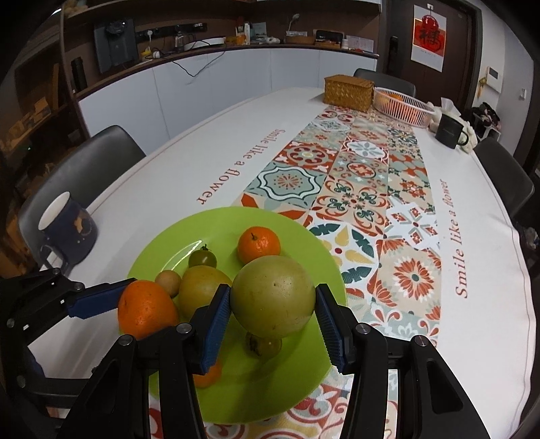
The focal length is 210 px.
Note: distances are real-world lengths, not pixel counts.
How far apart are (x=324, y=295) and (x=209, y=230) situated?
161mm

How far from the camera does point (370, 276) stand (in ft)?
0.659

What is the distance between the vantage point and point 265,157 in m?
0.354

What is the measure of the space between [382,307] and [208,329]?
172mm

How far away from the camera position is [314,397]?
0.425 feet

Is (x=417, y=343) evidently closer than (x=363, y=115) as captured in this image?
Yes

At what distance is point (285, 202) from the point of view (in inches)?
10.85

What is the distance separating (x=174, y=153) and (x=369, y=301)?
44.7 cm

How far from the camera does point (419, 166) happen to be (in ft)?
1.148

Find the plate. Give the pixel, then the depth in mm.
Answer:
[304,371], 132 mm

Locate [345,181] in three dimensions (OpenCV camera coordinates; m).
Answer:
(0.114, -0.080, 0.306)

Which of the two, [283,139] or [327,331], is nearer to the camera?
[327,331]

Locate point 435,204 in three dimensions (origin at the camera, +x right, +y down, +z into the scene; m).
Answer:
(0.277, -0.049, 0.274)

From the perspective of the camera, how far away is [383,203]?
27.3cm

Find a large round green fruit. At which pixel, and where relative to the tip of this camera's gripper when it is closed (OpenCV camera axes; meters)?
(272, 296), offset (-0.001, -0.006, -0.032)

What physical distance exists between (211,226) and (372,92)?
2.491 ft

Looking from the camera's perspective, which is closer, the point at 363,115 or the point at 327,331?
the point at 327,331

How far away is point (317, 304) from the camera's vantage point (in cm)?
11.0

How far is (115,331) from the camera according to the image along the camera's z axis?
161 mm
